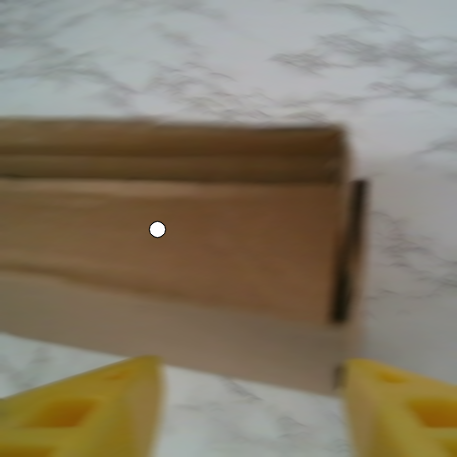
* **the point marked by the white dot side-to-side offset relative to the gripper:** left: 3.5 cm
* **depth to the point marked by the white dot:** 13.7 cm
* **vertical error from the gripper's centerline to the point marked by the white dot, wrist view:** up: 1.5 cm
